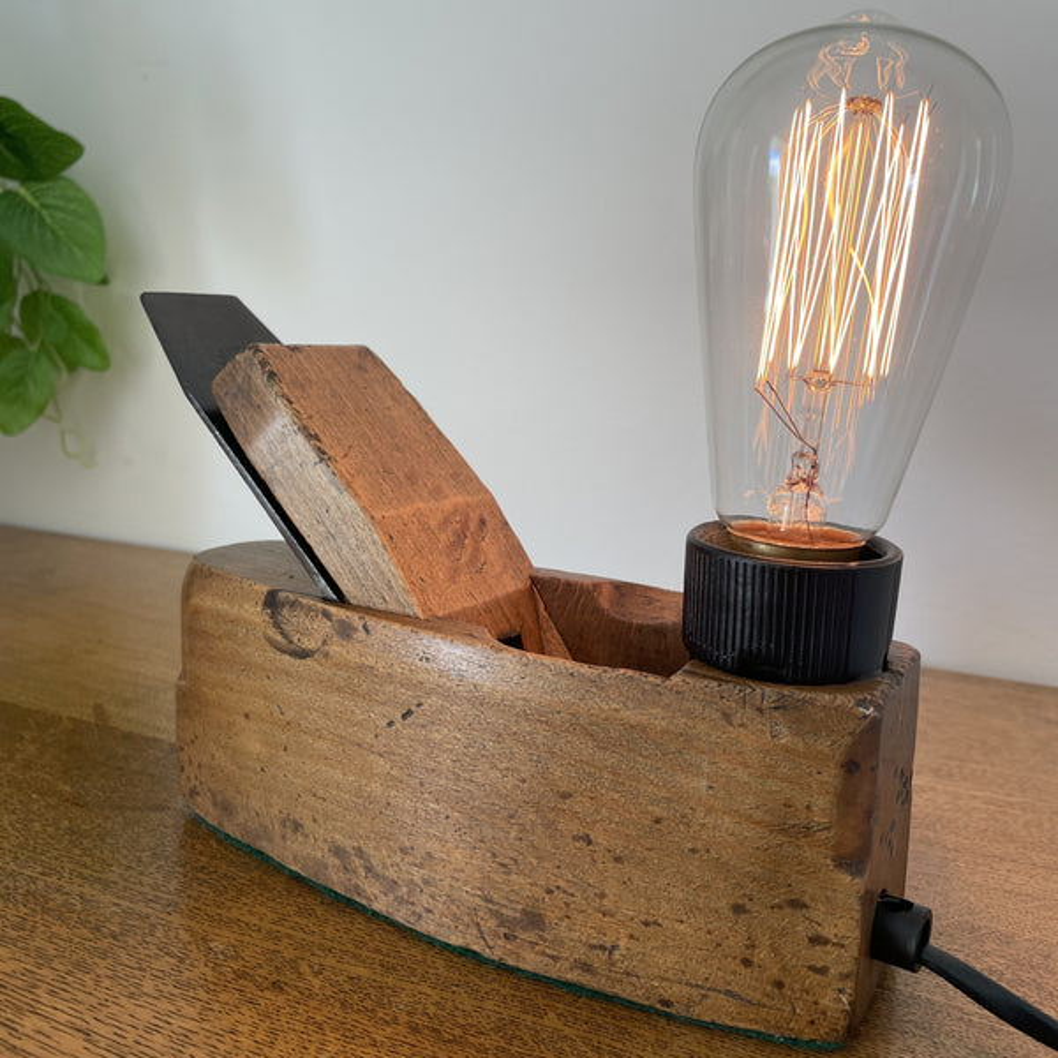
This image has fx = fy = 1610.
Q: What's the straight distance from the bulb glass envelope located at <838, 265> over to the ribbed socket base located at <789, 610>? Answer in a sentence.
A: In the real scene, the bulb glass envelope located at <838, 265> and the ribbed socket base located at <789, 610> are separated by 80 millimeters, point to point.
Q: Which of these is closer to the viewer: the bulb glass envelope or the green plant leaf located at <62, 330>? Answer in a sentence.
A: Of the bulb glass envelope and the green plant leaf located at <62, 330>, nearest the camera position is the bulb glass envelope.
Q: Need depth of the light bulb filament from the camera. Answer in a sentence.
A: The light bulb filament is at a depth of 347 millimeters.
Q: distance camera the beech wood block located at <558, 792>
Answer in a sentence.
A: The scene depth at the beech wood block located at <558, 792> is 327 millimeters.
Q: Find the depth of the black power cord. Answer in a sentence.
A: The distance from the camera to the black power cord is 319 millimeters.
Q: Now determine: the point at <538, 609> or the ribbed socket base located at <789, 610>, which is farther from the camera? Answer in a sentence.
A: Between the point at <538, 609> and the ribbed socket base located at <789, 610>, the one lying at greater depth is the point at <538, 609>.
